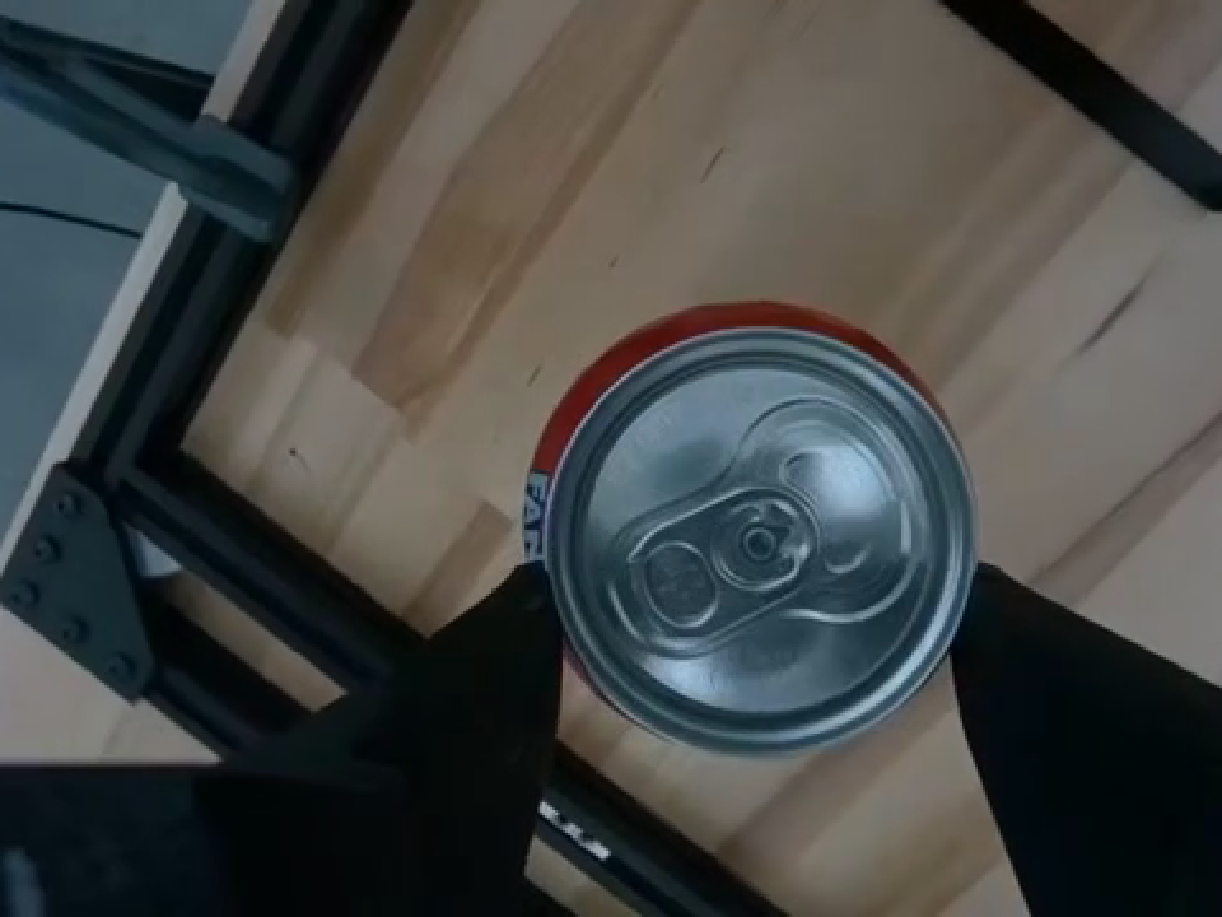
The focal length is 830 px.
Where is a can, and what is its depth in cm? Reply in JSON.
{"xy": [754, 518], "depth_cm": 10.3}
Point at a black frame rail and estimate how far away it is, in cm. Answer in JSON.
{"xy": [131, 482], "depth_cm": 25.5}
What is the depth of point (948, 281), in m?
0.217
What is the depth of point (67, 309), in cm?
121.9
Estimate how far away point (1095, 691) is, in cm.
7.1
